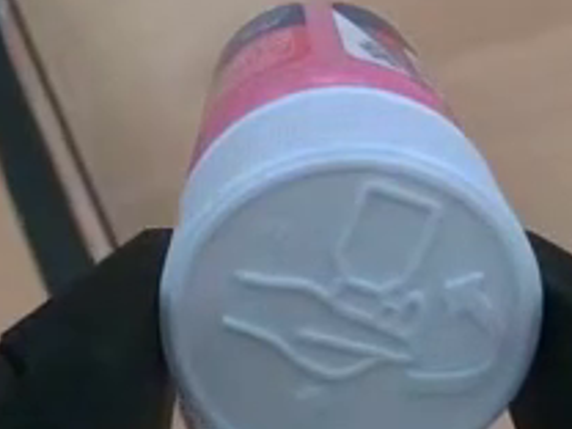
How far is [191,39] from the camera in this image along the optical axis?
0.197 metres

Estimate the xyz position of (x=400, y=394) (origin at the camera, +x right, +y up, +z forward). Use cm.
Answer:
(1.1, -1.8, 9.3)

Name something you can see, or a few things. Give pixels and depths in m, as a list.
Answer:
- pink bottle (334,257): 0.088 m

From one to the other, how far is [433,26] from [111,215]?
0.268 ft

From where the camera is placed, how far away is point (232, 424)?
0.314ft

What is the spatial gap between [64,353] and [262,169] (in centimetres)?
2.6

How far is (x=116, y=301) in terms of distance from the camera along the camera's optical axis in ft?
0.278

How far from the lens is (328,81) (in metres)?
0.101

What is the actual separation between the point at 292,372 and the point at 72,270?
82mm

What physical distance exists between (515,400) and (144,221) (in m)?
0.115

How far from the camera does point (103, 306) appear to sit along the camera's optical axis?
8.3 cm

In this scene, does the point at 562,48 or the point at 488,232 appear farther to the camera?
the point at 562,48

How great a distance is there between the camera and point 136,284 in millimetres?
89

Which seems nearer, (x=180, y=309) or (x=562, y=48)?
(x=180, y=309)

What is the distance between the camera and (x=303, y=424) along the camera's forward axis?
0.095 meters

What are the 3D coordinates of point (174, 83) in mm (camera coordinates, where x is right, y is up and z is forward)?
(-25, 29, 197)

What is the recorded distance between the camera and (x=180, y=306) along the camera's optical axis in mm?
91
